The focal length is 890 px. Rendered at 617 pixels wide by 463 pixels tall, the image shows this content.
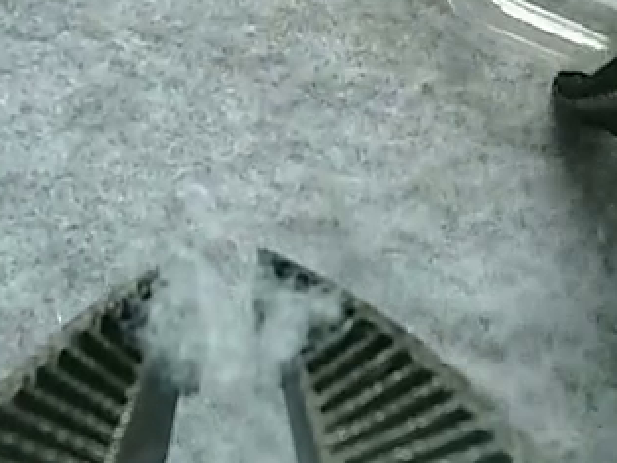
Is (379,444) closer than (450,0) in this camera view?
Yes

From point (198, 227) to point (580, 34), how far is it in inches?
4.22

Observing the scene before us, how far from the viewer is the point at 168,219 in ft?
0.659

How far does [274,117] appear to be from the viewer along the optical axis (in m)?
0.213

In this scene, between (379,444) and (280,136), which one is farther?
(280,136)

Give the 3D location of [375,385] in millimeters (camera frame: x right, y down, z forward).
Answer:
(8, 18, 107)

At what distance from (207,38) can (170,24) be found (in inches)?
0.43

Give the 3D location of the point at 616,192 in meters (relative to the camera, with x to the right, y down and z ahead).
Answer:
(0.070, -0.009, 0.208)

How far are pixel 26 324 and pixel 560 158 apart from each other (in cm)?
12.6

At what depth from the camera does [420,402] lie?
0.102 m

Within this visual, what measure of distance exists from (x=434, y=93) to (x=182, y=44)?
6.4 centimetres

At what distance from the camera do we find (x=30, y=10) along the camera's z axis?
0.224 meters

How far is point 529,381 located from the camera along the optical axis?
0.189 metres

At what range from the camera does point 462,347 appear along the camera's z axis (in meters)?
0.191

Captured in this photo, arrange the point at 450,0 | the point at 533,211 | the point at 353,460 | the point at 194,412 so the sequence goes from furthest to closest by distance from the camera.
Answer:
the point at 450,0, the point at 533,211, the point at 194,412, the point at 353,460

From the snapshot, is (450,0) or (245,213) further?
(450,0)

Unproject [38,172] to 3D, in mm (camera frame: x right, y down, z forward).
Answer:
(-63, -14, 205)

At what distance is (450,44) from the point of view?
223 mm

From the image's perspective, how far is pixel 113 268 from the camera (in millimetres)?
195

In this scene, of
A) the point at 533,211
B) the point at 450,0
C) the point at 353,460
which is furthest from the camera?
the point at 450,0

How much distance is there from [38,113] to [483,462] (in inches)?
6.05

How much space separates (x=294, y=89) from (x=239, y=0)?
0.031 meters

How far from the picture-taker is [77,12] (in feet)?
0.735
